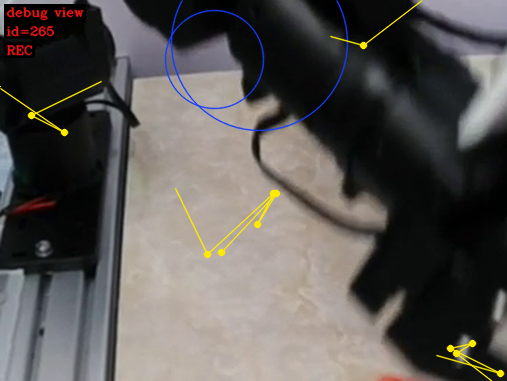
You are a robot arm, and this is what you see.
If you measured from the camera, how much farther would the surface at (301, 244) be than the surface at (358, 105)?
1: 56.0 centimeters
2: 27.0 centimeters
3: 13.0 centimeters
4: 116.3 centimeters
2
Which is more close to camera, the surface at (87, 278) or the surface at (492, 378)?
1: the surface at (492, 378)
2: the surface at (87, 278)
1
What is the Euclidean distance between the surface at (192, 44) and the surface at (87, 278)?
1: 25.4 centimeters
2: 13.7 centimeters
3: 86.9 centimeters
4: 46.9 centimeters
1
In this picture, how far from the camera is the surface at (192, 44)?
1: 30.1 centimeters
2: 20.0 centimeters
1
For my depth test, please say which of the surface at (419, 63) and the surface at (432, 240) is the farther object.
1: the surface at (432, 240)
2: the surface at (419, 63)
2
